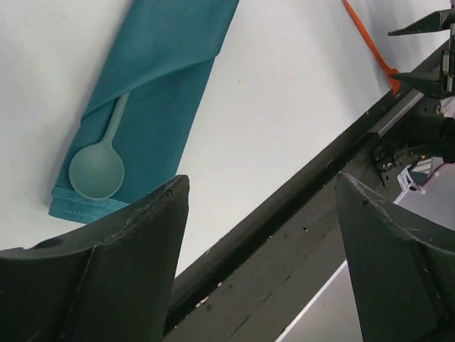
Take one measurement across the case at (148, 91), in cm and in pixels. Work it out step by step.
Physical span ≈ 8.4 cm
Edges: (101, 72), (196, 111)
Span in the image = √((196 - 101)² + (111 - 72)²) = 103 px
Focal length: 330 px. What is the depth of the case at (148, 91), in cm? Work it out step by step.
Distance from the camera = focal length · physical span / span in the image = 330 · 8.4 / 103 = 26.9 cm
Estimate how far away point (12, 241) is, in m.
0.250
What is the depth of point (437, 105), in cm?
57.3
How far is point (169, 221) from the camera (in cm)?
12.0
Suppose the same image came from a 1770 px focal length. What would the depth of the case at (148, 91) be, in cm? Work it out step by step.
Distance from the camera = focal length · physical span / span in the image = 1770 · 8.4 / 103 = 144.3 cm
